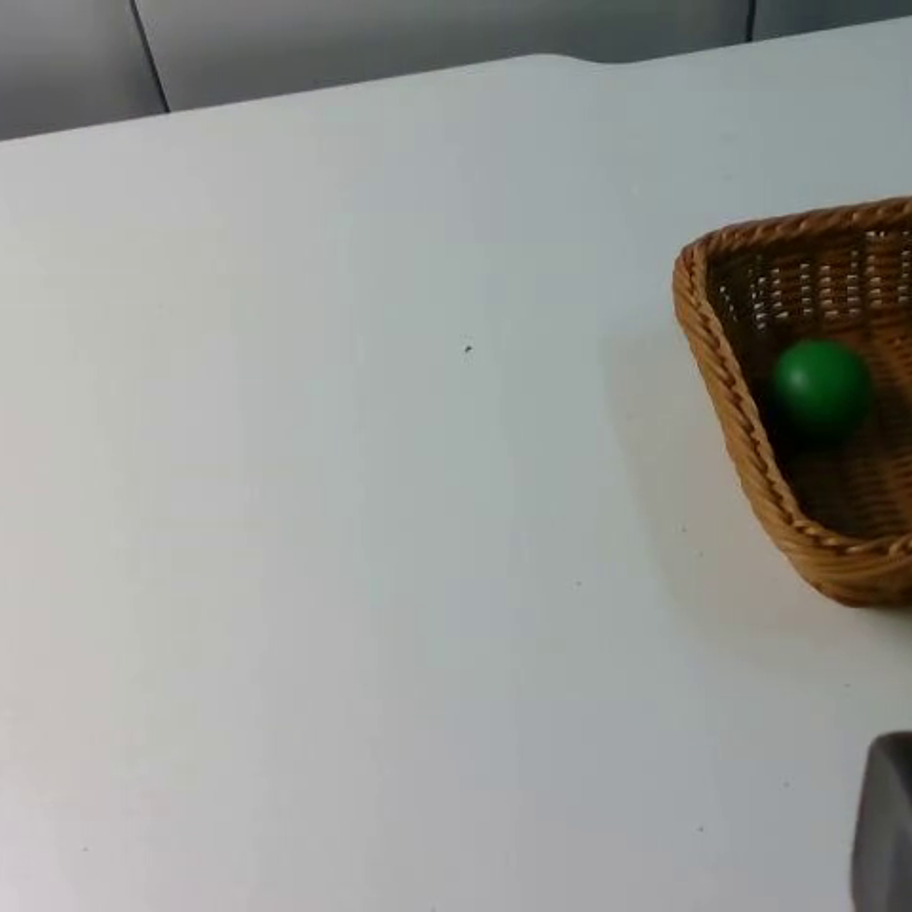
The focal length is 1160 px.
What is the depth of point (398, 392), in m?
0.568
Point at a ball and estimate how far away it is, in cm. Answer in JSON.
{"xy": [821, 392], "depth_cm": 48.8}
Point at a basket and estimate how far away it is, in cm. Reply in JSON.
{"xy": [713, 360], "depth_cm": 47.5}
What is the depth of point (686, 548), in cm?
49.2
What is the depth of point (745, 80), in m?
0.729
